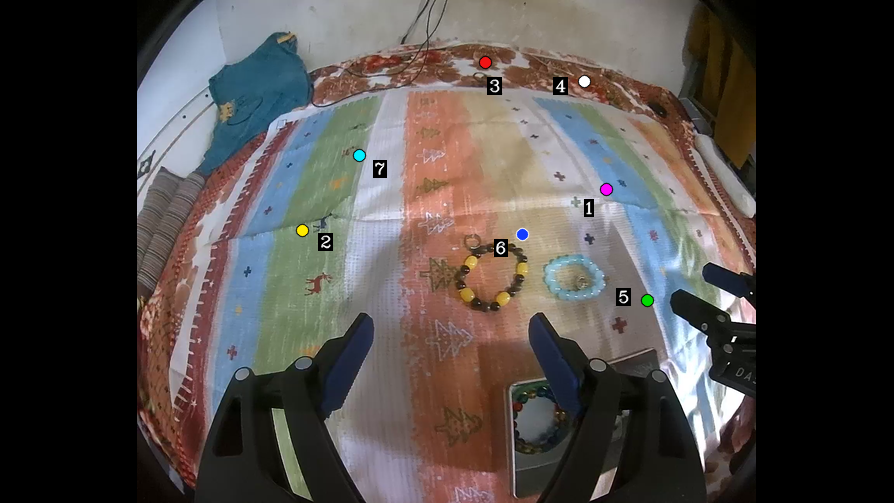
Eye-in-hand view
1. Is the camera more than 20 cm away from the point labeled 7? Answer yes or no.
Yes
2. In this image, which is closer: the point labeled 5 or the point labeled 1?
point labeled 5
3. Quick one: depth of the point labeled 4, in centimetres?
55.2
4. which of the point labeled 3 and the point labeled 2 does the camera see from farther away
point labeled 3
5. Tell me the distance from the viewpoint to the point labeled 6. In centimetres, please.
27.0
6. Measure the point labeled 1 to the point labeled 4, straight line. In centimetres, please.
58.0
